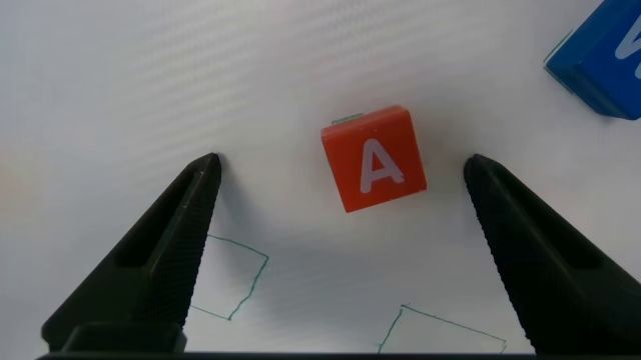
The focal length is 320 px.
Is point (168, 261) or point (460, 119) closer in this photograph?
point (168, 261)

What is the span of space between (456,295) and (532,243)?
0.235ft

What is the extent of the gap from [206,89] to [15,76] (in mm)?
68

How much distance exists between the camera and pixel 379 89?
0.113 m

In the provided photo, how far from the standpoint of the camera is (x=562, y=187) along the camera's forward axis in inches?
4.88

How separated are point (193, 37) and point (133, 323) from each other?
0.089 m

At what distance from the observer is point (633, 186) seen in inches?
4.84

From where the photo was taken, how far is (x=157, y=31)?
108mm

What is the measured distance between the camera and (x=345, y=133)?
103 mm

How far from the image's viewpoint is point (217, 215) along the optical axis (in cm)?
13.1

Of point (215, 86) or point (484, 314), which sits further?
point (484, 314)

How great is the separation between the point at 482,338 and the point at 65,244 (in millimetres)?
193

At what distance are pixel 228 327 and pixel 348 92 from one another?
0.120m

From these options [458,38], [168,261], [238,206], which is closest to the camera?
[168,261]

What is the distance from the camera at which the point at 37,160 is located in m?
0.125

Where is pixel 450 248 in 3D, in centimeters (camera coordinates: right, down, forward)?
(5.7, 2.9, 13.4)

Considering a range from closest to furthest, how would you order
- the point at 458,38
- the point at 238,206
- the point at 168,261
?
1. the point at 168,261
2. the point at 458,38
3. the point at 238,206

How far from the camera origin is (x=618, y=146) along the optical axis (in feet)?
0.386

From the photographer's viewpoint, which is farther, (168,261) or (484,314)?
(484,314)

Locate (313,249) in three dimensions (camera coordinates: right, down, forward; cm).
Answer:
(0.0, 3.0, 13.6)

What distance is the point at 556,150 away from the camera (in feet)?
0.390

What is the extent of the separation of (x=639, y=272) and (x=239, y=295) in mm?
172

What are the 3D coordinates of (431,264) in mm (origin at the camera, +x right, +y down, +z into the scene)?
(50, 36, 137)
